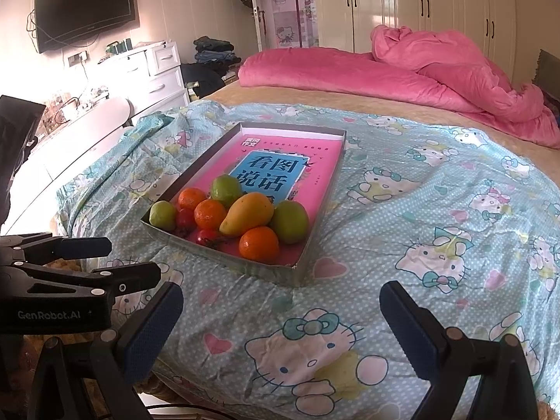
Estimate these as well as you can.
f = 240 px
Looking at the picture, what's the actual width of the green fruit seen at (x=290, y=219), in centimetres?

4.1 centimetres

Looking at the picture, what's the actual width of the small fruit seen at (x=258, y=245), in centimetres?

4.0 centimetres

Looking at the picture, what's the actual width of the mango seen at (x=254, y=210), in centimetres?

3.5 centimetres

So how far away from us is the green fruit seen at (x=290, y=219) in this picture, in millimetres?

256 millimetres

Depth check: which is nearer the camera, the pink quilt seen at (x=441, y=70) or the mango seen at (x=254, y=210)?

The mango

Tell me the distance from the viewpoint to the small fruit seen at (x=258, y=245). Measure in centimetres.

23.4 centimetres

